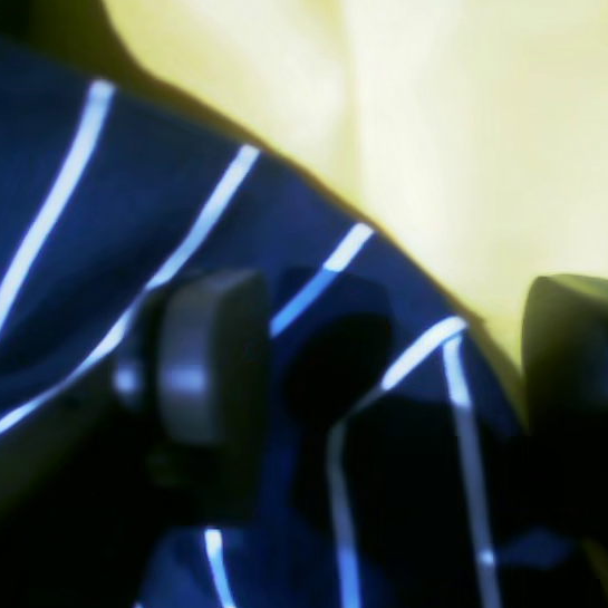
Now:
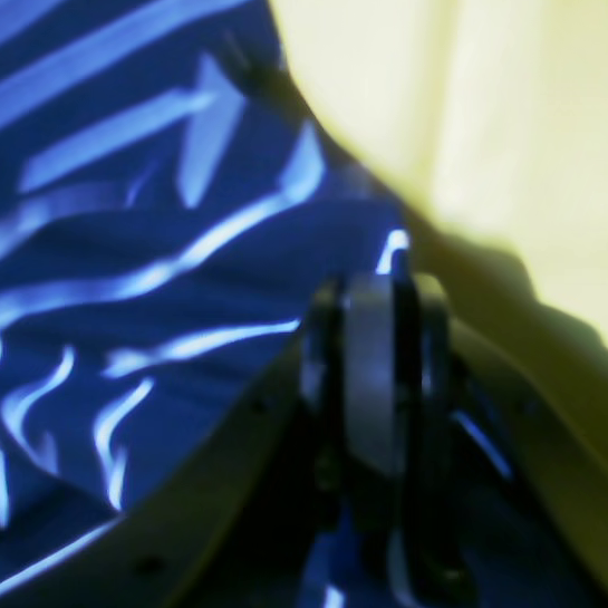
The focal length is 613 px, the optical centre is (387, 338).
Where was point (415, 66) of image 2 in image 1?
out of view
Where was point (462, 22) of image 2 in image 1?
out of view
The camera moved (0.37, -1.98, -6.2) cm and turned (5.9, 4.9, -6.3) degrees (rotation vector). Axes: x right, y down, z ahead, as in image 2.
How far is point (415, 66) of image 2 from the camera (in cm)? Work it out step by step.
Match in image 1: out of view, so can't triangulate
Estimated depth: about 18.4 cm
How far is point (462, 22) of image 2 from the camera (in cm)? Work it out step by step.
Match in image 1: out of view, so can't triangulate
Estimated depth: about 18.2 cm
